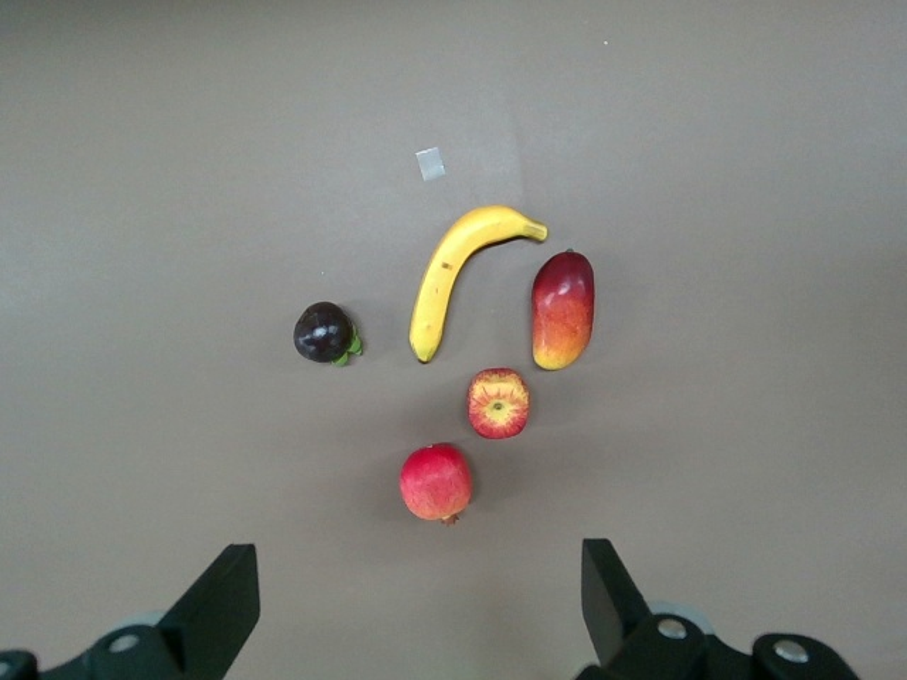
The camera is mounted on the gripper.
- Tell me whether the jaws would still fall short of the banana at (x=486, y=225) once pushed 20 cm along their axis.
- yes
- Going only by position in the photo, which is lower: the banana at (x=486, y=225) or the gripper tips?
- the gripper tips
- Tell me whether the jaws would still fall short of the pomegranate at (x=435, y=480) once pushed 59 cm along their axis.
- no
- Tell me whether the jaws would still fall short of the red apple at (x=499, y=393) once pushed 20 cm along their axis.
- yes
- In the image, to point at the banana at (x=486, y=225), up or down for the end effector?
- up
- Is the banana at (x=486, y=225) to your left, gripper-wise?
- no
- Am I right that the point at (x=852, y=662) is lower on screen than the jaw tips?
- yes
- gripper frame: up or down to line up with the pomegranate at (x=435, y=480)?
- down
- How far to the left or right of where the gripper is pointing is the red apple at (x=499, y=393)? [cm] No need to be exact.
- 5 cm to the right
